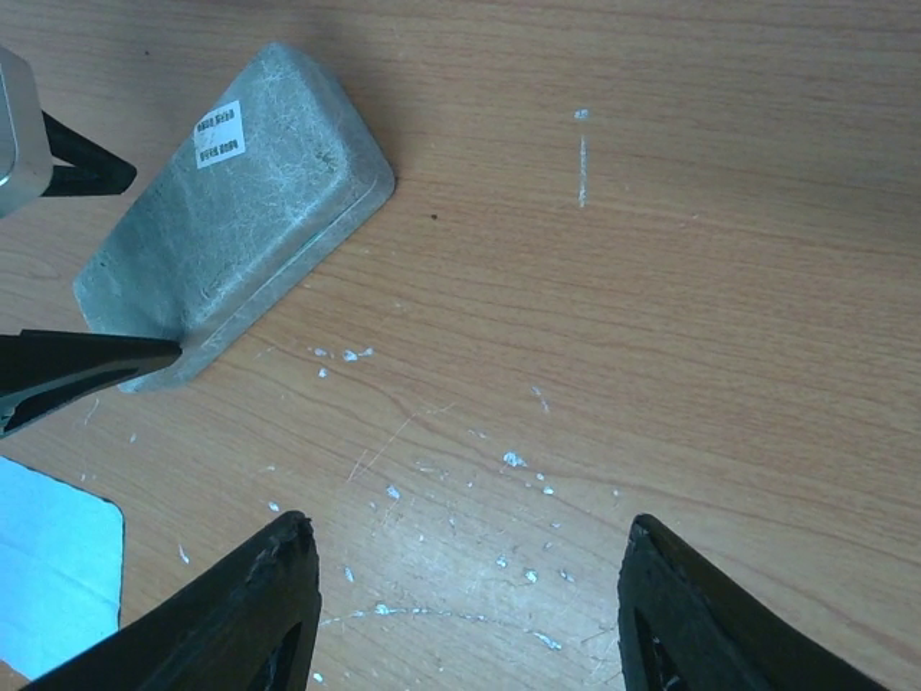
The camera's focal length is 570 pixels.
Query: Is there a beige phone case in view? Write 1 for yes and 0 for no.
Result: 0
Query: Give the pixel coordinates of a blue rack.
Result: I can't answer that: there isn't a blue rack in the photo.
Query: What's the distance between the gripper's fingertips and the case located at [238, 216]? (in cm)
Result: 16.9 cm
